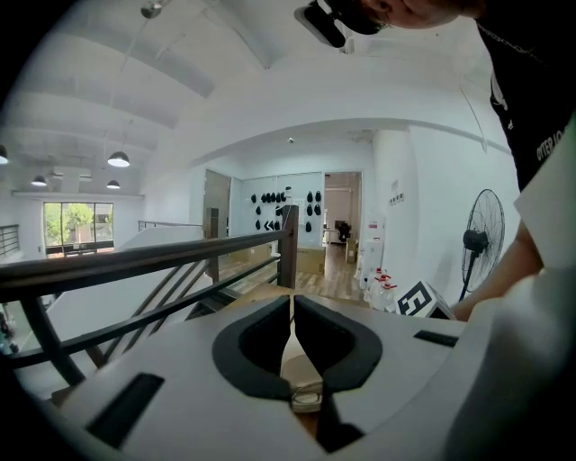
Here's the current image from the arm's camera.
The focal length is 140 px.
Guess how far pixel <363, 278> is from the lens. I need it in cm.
around 203.9 cm
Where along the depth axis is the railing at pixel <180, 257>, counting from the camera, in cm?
around 39.6 cm
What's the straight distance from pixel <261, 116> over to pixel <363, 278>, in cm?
around 282.1 cm
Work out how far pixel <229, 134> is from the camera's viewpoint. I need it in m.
around 1.609 m
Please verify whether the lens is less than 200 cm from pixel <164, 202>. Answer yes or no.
no
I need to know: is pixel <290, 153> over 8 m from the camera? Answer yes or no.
no
